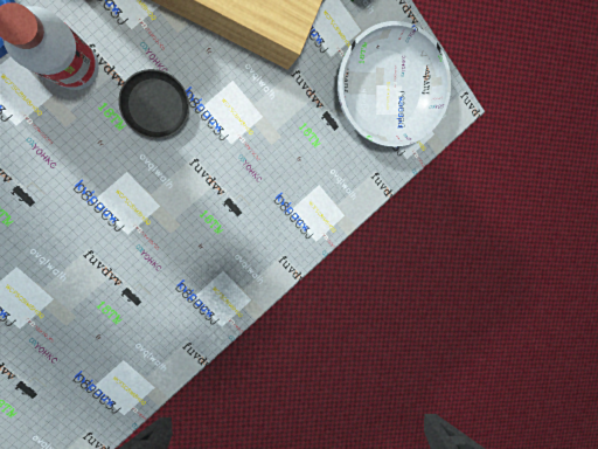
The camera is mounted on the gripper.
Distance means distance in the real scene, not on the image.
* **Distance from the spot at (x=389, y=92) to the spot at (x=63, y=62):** 35.3 cm
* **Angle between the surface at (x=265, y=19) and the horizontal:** 0°
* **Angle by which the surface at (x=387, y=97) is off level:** 0°
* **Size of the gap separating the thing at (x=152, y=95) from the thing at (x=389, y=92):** 16.9 cm
